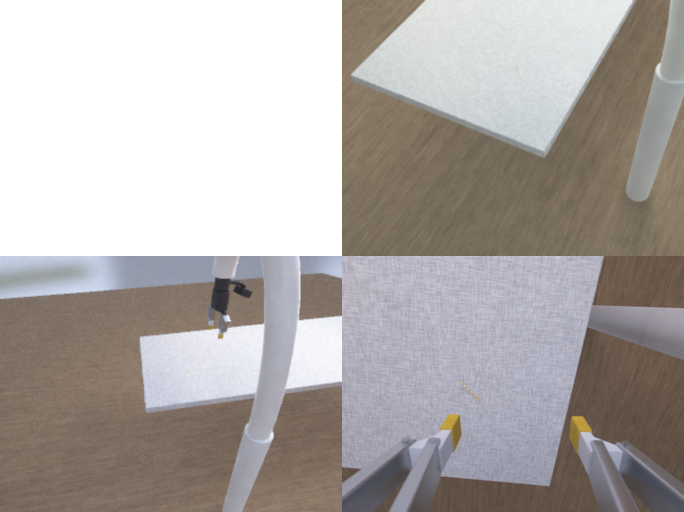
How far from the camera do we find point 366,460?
1.490 feet

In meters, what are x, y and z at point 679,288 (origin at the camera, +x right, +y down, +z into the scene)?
(0.736, -0.424, 0.917)

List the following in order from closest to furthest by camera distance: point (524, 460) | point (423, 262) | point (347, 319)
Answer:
point (423, 262) < point (347, 319) < point (524, 460)

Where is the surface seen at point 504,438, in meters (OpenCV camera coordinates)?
(-0.017, 0.114, 0.430)

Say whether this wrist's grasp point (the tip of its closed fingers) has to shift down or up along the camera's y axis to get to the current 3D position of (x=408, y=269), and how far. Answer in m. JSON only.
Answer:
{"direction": "up", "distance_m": 0.207}

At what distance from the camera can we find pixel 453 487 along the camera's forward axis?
1.361 meters

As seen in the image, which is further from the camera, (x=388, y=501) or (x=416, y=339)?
(x=388, y=501)

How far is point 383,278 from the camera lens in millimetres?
323

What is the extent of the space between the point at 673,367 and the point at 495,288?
1112 mm

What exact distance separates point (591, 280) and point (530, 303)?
9.9cm

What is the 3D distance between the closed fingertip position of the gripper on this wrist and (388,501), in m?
1.707

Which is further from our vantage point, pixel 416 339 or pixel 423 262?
pixel 416 339

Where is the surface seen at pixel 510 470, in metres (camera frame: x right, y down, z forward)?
(-0.007, 0.193, 0.461)

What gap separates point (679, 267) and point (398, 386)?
1.170 m

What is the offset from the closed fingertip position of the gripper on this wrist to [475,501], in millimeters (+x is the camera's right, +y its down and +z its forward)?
(-254, 772, 1257)

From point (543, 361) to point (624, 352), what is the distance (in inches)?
32.61

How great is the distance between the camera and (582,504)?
1408mm

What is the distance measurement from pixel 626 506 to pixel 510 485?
1.413 metres

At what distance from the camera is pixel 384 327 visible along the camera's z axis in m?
0.350

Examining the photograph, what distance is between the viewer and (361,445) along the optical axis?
43.9 cm

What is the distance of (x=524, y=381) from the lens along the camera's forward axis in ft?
1.258

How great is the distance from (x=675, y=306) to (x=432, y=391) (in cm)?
111.3

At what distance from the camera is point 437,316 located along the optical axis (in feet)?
1.125

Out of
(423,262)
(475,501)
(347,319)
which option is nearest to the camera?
(423,262)

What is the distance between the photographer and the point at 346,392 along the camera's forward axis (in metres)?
0.394
